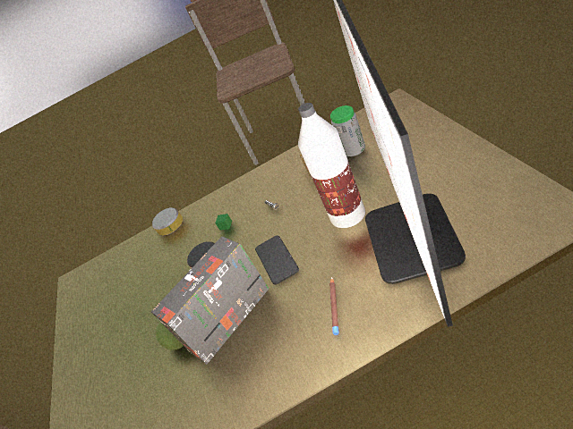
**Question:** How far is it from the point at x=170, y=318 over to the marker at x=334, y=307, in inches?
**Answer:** 12.5in

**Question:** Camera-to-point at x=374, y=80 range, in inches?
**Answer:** 22.6in

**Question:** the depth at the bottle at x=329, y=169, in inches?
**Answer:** 38.3in

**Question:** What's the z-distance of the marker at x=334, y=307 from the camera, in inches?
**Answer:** 36.4in

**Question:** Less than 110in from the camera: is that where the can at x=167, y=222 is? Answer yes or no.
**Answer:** yes

